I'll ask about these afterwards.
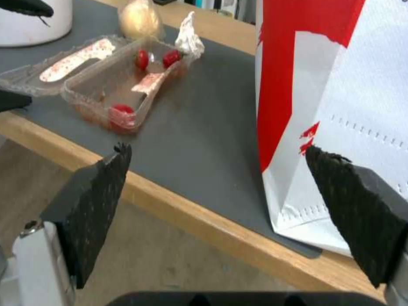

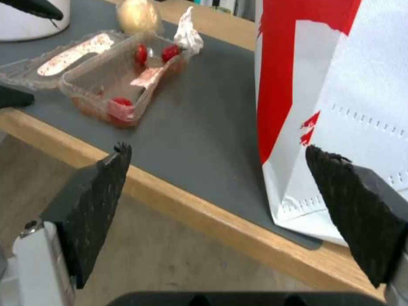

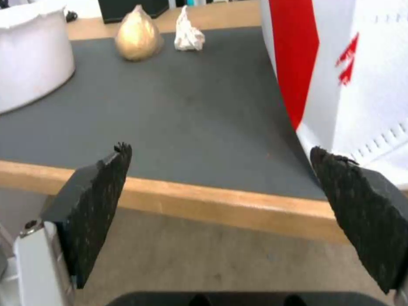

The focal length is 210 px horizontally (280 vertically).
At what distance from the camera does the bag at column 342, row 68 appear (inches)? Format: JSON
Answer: {"result_in": 5.5}
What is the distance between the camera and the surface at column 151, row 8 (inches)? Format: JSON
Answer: {"result_in": 26.9}
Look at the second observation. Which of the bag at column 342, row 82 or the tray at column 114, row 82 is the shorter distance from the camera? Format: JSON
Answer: {"result": "bag"}
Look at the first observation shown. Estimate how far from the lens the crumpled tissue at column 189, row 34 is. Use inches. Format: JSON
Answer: {"result_in": 16.8}
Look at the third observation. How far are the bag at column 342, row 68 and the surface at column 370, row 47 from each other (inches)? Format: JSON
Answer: {"result_in": 0.6}
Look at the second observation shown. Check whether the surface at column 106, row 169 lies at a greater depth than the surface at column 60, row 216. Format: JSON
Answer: {"result": true}
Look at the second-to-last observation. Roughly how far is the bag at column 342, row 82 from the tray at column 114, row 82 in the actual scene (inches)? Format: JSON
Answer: {"result_in": 10.9}
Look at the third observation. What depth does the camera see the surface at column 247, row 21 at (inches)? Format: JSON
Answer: {"result_in": 20.8}
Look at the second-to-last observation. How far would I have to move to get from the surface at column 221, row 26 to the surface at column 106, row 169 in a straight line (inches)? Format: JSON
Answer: {"result_in": 23.1}
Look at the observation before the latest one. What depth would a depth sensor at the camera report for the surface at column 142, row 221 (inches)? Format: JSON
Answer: {"result_in": 40.3}
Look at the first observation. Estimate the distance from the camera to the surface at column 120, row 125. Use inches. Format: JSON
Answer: {"result_in": 9.6}
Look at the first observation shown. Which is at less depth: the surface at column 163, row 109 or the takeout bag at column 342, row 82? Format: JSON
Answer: {"result": "takeout bag at column 342, row 82"}
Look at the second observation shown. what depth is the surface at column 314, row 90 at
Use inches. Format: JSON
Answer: {"result_in": 6.3}
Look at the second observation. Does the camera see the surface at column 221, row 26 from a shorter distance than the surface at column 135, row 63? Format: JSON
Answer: {"result": false}
